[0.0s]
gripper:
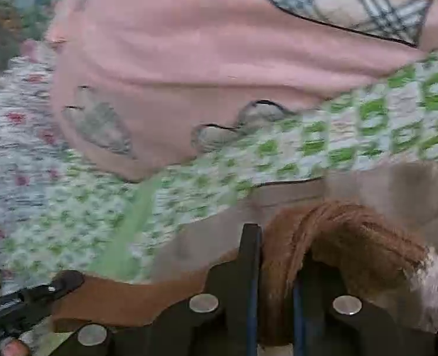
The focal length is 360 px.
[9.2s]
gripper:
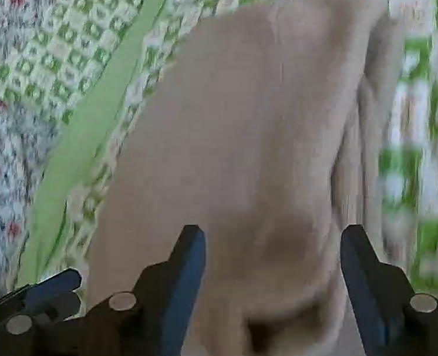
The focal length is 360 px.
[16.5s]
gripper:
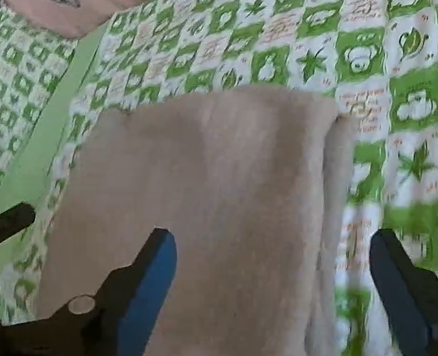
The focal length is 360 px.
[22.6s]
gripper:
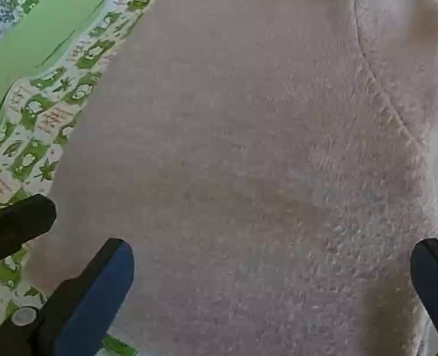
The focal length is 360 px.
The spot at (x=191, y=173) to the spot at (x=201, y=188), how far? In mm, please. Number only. 10
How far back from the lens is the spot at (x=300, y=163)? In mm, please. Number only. 159
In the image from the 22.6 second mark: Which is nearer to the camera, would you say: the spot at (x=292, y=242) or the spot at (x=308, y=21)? spot at (x=292, y=242)
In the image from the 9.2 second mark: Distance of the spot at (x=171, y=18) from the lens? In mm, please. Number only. 535
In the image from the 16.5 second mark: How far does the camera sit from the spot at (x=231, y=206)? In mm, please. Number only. 194
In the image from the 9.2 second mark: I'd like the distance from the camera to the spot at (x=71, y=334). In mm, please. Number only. 80
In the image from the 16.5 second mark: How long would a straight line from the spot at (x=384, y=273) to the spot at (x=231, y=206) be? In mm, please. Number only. 108
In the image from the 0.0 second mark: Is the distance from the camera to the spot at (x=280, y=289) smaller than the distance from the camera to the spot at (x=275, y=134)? Yes
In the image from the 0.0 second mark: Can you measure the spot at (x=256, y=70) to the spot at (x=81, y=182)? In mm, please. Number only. 571
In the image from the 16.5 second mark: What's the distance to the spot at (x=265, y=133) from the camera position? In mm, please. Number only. 213
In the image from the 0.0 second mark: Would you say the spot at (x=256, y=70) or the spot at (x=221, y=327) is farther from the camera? spot at (x=256, y=70)
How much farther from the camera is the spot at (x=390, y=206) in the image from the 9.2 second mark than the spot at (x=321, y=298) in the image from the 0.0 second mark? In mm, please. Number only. 111
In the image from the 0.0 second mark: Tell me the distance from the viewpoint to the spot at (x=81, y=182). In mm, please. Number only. 849
